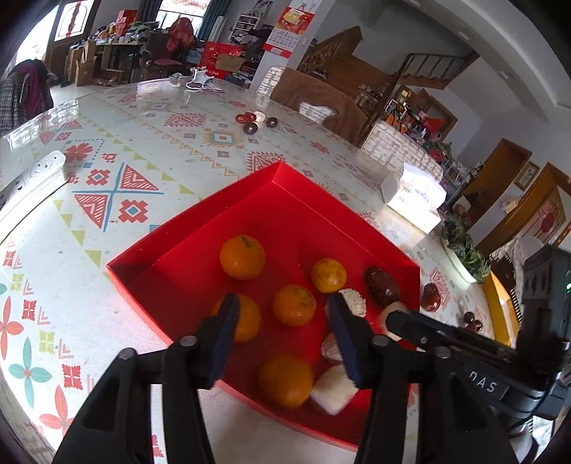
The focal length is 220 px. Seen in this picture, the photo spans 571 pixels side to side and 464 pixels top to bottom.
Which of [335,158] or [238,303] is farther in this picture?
[335,158]

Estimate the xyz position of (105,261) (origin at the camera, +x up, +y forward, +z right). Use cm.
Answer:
(-1.7, 13.3, -14.5)

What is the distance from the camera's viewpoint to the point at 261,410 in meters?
0.103

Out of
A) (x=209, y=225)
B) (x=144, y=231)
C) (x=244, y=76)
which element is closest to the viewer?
(x=144, y=231)

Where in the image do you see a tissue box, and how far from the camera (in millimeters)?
[414,200], 390 millimeters

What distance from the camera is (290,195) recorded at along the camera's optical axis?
286 millimetres

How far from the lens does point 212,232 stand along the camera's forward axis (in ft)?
0.639

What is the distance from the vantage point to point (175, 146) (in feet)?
0.859

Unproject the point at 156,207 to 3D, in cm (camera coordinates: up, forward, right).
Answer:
(3.3, 18.8, -12.7)

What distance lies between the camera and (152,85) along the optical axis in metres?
0.406

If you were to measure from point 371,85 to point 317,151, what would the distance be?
384.2 centimetres

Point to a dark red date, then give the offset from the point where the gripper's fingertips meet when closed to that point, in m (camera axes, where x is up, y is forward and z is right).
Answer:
(382, 291), offset (-0.019, 0.082, 0.104)

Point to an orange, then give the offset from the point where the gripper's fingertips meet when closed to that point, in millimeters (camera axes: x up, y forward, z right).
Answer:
(294, 305), offset (-12, 22, 7)

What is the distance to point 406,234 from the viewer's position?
38.1cm

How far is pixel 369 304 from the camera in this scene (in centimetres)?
21.9

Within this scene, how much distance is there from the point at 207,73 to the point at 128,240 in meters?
2.733

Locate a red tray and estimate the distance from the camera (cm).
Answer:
(200, 228), 19.1 cm

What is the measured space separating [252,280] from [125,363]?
0.429 feet

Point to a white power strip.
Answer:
[32, 178]

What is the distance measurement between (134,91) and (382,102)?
2.891 meters

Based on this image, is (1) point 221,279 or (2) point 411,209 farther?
(2) point 411,209

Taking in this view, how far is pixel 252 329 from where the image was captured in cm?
13.2
